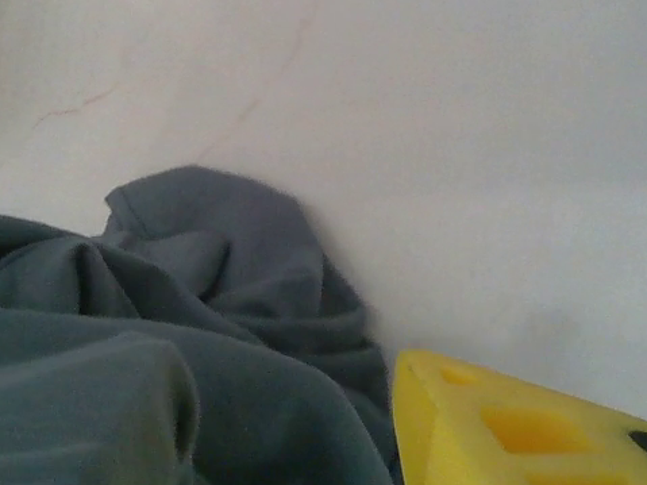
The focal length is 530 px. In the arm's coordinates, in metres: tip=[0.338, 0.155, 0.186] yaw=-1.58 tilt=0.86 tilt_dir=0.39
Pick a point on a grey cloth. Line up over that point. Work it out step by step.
Grey cloth: pixel (187, 333)
Spot straight below the gripper: (437, 362)
Error right in the image ≈ -0.057 m
Error up in the image ≈ 0.008 m
Image right, in the arm's axes = (cos(yaw), sin(yaw)) = (cos(-1.58), sin(-1.58)) = (-0.009, -1.000)
Image up, in the arm's axes = (-sin(yaw), cos(yaw)) = (1.000, -0.009)
Move = error right · image right + error up · image up = -0.057 · (-0.009, -1.000) + 0.008 · (1.000, -0.009) = (0.009, 0.057) m
Target = tip + move = (0.338, 0.155) + (0.009, 0.057) = (0.347, 0.212) m
Length of the move = √(0.009² + 0.057²) = 0.058 m
Already lined up (within 0.02 m)? 0.058 ≥ 0.02, so no
